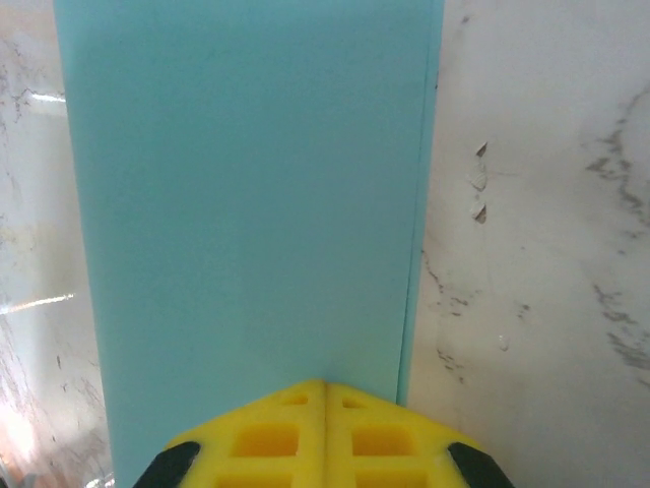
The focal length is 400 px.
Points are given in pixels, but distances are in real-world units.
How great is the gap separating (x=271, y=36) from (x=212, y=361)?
87 mm

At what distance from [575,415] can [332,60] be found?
73 mm

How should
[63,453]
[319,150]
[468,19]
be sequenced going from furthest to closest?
1. [63,453]
2. [319,150]
3. [468,19]

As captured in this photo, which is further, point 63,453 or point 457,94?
point 63,453

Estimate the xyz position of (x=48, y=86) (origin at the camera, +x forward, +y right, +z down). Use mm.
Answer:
(170, -119, -69)

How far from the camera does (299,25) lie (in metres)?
0.08

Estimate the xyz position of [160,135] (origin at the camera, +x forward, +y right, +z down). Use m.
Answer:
(0.117, -0.048, -0.033)

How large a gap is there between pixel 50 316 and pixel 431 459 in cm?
23.5

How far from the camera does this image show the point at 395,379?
81 millimetres

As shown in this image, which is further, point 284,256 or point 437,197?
point 284,256

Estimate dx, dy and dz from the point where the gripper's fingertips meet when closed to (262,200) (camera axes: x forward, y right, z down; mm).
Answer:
(1, -15, -47)

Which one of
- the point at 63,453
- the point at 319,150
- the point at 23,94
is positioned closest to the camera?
the point at 319,150

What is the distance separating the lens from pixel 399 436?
7.0 cm

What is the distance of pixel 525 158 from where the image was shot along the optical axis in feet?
0.20

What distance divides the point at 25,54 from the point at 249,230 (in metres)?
0.17

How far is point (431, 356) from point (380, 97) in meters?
0.05

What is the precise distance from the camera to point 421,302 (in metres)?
0.07

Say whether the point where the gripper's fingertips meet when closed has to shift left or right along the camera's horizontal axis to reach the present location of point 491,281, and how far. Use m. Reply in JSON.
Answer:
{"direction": "right", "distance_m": 0.027}

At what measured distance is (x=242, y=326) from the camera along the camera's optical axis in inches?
4.17

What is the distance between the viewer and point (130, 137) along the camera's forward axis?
129mm

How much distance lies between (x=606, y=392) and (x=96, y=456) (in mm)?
240

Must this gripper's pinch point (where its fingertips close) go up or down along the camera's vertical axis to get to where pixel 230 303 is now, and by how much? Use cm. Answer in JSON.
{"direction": "up", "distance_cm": 2.1}

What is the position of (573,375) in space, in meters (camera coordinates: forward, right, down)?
(0.060, 0.038, 0.019)

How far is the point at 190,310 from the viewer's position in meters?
0.12

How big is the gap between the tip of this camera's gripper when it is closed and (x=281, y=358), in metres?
0.01

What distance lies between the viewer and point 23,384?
29.0cm

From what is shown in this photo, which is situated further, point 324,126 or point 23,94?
point 23,94
